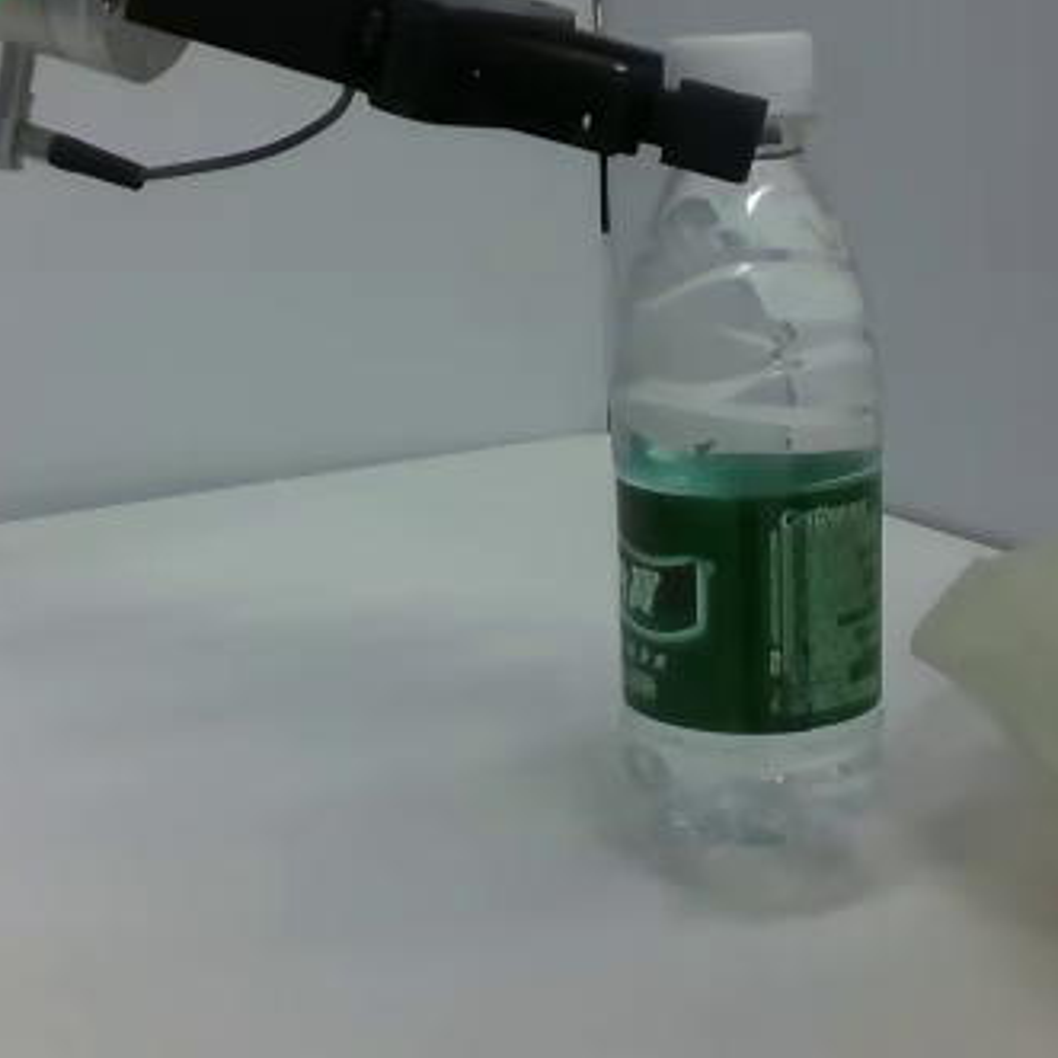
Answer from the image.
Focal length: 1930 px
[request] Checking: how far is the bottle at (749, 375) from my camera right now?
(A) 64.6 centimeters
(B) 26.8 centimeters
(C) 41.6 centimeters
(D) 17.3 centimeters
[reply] C
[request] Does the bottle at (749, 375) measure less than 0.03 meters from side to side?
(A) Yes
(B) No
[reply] B
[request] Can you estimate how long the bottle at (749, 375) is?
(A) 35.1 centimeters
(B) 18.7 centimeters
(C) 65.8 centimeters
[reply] B
